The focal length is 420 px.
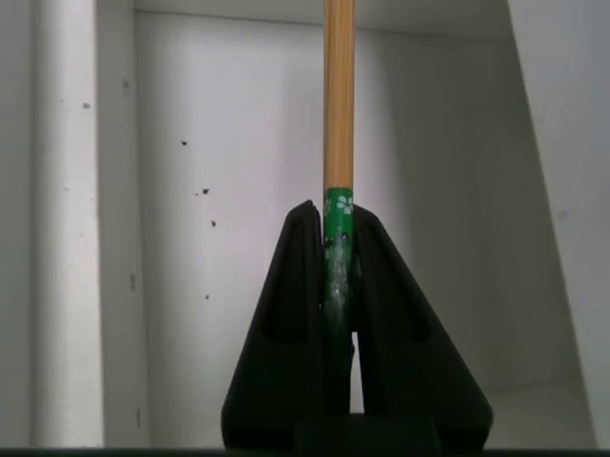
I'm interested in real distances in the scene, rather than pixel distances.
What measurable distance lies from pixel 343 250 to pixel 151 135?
0.679 feet

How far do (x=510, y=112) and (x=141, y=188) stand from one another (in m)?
0.282

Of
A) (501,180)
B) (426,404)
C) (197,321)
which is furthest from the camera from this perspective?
(501,180)

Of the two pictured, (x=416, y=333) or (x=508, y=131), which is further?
(x=508, y=131)

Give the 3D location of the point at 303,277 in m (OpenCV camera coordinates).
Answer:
(-0.001, 0.011, 0.095)

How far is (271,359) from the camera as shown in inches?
2.98

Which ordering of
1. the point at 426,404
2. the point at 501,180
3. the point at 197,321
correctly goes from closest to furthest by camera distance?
1. the point at 426,404
2. the point at 197,321
3. the point at 501,180

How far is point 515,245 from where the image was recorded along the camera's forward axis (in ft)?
1.024

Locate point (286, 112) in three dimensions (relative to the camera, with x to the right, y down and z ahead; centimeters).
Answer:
(-1.3, -8.1, 29.0)

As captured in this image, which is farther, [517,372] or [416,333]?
[517,372]

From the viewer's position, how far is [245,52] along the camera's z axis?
29.1 centimetres

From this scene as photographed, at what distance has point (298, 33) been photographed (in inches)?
11.91

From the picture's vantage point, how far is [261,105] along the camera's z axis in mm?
286

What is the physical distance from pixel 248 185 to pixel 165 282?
0.080 meters

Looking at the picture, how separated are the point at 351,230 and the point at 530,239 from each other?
265 millimetres

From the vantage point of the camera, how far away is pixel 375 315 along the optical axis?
0.083 metres

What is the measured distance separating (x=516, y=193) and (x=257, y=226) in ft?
0.662

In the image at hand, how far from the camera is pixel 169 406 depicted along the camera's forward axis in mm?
242

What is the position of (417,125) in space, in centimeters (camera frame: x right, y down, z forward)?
(8.4, -7.8, 31.3)

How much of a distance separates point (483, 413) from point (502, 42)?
35.0cm

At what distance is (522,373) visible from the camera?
0.961 feet

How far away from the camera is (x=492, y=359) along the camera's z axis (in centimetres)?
29.0

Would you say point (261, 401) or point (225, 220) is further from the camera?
point (225, 220)
